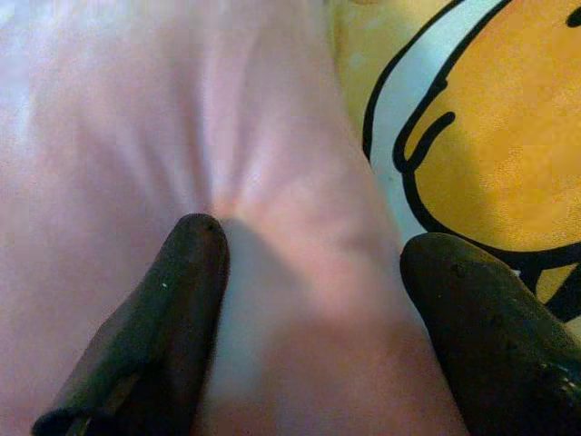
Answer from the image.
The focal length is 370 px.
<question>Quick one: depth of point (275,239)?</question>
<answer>100mm</answer>
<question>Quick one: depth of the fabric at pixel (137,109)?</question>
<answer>108mm</answer>
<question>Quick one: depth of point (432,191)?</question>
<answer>154mm</answer>
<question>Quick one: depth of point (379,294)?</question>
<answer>89mm</answer>
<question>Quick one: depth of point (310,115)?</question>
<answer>115mm</answer>
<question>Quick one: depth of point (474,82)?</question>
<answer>160mm</answer>
